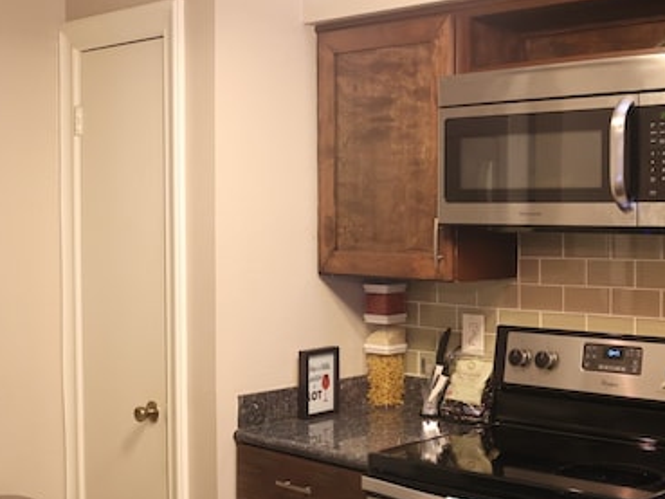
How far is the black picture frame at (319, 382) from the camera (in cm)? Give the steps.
Endpoints: (318, 348), (318, 416)
Real size ≈ 19.8 cm
Size in the image = 416 - 348 = 68 px
Focal length ≈ 1110 px
Depth = focal length · real size / size in the image = 1110 · 19.8 / 68 = 323.2 cm
